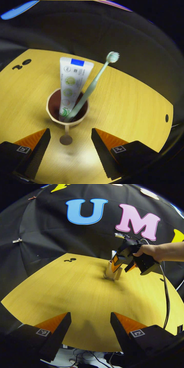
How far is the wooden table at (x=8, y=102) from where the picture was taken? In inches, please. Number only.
9.0

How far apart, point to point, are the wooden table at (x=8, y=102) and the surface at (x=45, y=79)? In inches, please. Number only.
8.9

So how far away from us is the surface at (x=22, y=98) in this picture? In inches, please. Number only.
10.3

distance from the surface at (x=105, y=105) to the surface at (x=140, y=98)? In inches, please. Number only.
9.0

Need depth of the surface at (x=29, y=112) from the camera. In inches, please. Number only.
9.6

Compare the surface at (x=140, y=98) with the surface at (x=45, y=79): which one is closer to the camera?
surface at (x=45, y=79)

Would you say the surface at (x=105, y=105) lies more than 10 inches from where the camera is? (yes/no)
yes

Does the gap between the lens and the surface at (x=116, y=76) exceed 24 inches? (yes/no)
no

